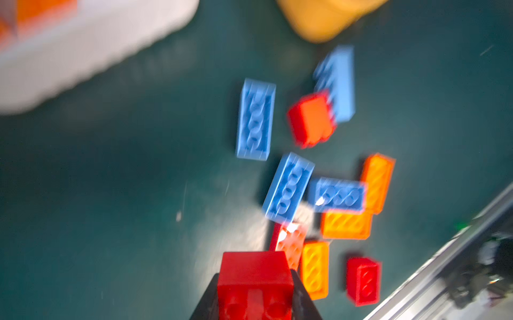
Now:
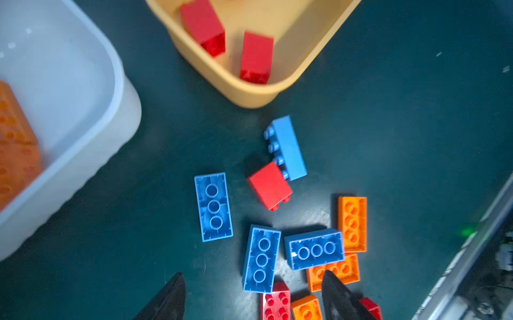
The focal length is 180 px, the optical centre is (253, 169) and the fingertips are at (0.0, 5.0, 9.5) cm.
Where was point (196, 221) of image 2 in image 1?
[229, 137]
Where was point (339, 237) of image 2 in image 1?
[361, 192]
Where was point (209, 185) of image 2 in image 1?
[254, 103]
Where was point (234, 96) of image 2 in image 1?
[304, 7]
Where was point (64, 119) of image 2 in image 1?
out of view
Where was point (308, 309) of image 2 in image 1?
[316, 253]
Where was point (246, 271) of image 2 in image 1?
[270, 199]
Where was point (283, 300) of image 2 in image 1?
[299, 235]
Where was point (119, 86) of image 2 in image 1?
out of view
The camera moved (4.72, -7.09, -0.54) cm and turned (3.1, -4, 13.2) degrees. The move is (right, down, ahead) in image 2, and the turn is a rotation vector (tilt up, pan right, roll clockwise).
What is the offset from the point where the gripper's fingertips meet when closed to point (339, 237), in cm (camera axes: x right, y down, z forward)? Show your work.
Same point in image 1: (361, 192)
Lens distortion: small
With the camera's turn undone = (361, 192) rotated by (-3.1, 4, -13.2) degrees = (383, 175)
Shift in y = 175 - 237 = -62 px
Pixels from centre = 175 - 169 = 6 px
Depth = (focal length · move down - pixels from centre · move ahead) / shift = (180 · (-7.09) - 6 · (-0.54)) / (-62) = (-1276.2 - (-3.24)) / (-62) = -1272.96 / (-62) = 20.5 cm
Right of the camera ≈ 9.9 cm
Down from the camera ≈ 7.3 cm
From the fingertips = (right, down, depth) - fingertips = (9.9, 7.3, 20.5) - (0.0, 5.0, 9.5) = (9.9, 2.3, 11.0) cm
Would closing now pinch that exact spot? no
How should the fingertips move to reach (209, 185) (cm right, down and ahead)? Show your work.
Same point in image 1: (254, 103)
Lens distortion: small
With the camera's turn undone = (254, 103) rotated by (-3.1, 4, -13.2) degrees = (253, 114)
Shift in y = 114 - 185 = -71 px
Pixels from centre = 114 - 169 = -55 px
Depth = (focal length · move down - pixels from centre · move ahead) / shift = (180 · (-7.09) - (-55) · (-0.54)) / (-71) = (-1276.2 - 29.7) / (-71) = -1305.9 / (-71) = 18.4 cm
Right of the camera = (x - centre x) · depth / focal length = (209 - 253) · 18.4 / 180 = -4.5 cm
Down from the camera = (y - centre y) · depth / focal length = (185 - 169) · 18.4 / 180 = 1.6 cm
From the fingertips = (right, down, depth) - fingertips = (-4.5, 1.6, 18.4) - (0.0, 5.0, 9.5) = (-4.5, -3.4, 8.9) cm
Would closing now pinch that exact spot? no
